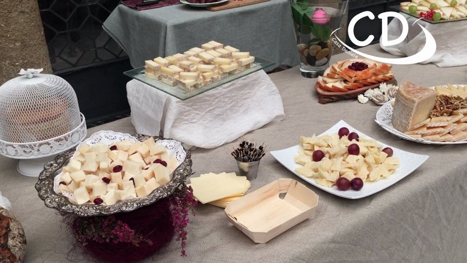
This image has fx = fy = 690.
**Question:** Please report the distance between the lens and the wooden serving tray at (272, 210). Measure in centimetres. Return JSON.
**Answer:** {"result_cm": 153.3}

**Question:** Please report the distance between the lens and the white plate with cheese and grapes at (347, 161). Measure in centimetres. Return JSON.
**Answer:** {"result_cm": 160.8}

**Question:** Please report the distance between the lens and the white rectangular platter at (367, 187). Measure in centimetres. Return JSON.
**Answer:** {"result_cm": 156.5}

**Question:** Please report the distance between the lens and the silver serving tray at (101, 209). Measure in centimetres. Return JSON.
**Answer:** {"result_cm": 129.7}

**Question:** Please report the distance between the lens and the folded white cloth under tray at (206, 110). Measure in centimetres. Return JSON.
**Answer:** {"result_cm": 182.8}

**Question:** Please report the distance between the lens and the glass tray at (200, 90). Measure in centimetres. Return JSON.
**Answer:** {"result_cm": 171.9}

